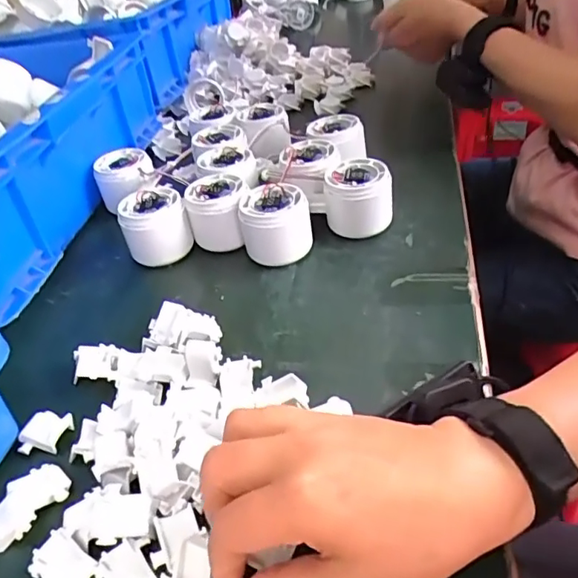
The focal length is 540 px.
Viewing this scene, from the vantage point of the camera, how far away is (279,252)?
45.4cm

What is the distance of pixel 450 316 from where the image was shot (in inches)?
15.29

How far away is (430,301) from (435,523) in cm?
21.3

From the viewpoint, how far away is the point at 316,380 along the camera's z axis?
0.36 m

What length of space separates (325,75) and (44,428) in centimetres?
62.9

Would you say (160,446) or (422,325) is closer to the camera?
(160,446)

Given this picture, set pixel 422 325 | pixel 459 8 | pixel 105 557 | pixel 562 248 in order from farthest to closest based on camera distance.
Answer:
1. pixel 562 248
2. pixel 459 8
3. pixel 422 325
4. pixel 105 557

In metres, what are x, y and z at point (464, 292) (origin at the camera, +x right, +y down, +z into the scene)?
(0.132, 0.003, 0.408)

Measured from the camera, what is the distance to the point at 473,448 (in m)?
0.24

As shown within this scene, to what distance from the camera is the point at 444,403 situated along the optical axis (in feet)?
0.91

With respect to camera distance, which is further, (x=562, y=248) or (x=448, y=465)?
(x=562, y=248)

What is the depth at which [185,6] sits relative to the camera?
75.2cm

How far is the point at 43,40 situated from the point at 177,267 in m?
0.42

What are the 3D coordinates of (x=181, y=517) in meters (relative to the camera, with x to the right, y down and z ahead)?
(-0.057, 0.121, 0.288)

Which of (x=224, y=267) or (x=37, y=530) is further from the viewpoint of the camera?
(x=224, y=267)

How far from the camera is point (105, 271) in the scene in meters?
0.50

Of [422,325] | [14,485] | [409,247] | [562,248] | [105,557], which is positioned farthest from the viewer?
[562,248]

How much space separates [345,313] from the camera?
40.9 centimetres

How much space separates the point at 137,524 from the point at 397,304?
0.23 m

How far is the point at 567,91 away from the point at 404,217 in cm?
18.3

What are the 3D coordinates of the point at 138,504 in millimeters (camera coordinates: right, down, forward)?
(-80, 114, 288)

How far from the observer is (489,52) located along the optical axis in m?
0.57
